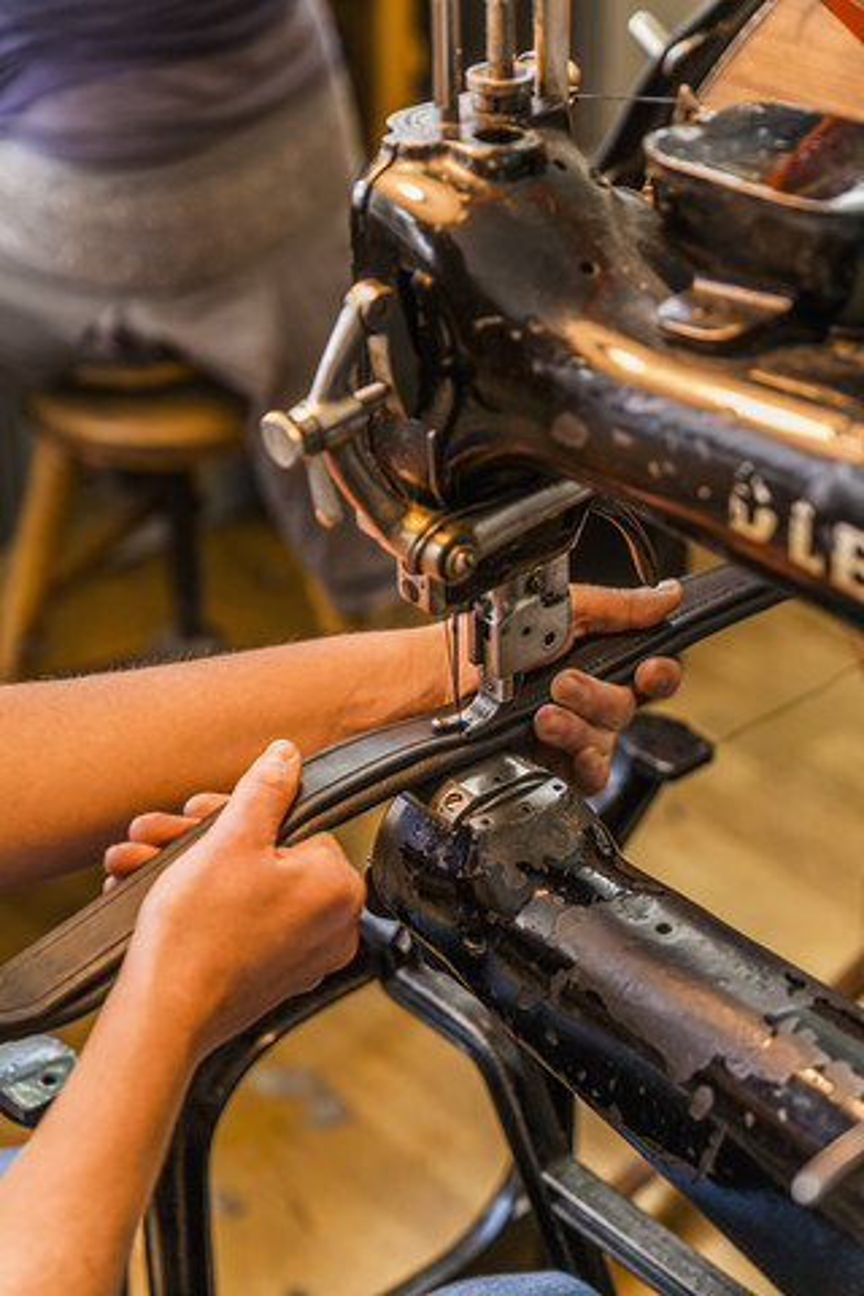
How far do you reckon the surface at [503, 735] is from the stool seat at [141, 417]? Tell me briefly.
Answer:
Around 188 centimetres, point to point.
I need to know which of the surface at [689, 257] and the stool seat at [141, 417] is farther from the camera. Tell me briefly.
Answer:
It's the stool seat at [141, 417].
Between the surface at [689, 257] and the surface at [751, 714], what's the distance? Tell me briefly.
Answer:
roughly 92 centimetres
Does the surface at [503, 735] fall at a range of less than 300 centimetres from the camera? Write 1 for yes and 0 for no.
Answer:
1
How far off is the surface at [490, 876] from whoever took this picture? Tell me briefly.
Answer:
Roughly 187 centimetres.
